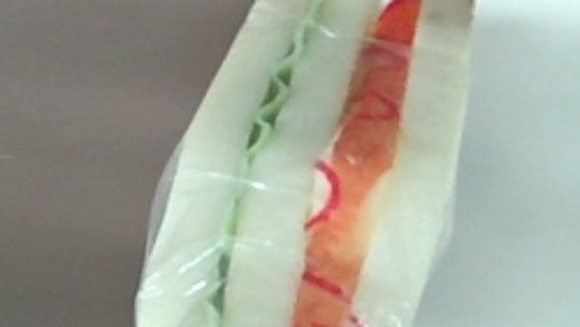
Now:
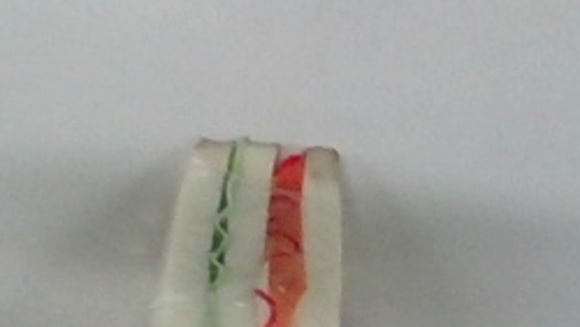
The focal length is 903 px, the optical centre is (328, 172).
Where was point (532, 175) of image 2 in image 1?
out of view
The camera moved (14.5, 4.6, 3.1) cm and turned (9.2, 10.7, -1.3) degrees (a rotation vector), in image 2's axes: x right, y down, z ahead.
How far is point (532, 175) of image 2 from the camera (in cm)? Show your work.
In image 1: out of view, so can't triangulate
Depth ≈ 30.9 cm
